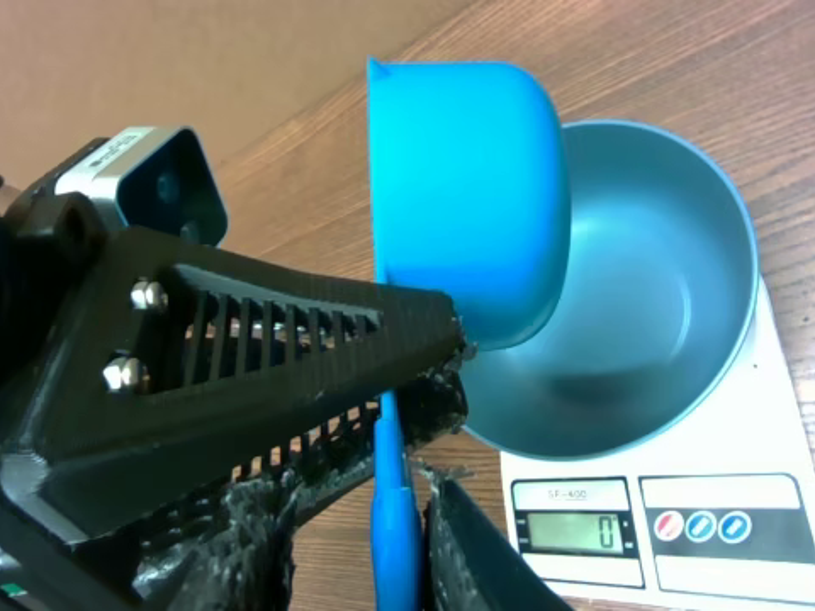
Operator: Determine the left-right offset of the white scale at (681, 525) from the fingertips. (Unit: millimetres)
Robot: right 158
Operator: Determine the left-right offset of the blue scoop from the fingertips. (Unit: millimetres)
Robot: right 22
Operator: In this picture, how far from the camera is the white scale in millimetres? Just the number.
Robot: 274
Operator: How far away along the pointing direction is the blue scoop from the gripper fingertips in millimetres? Just the number.
Robot: 47
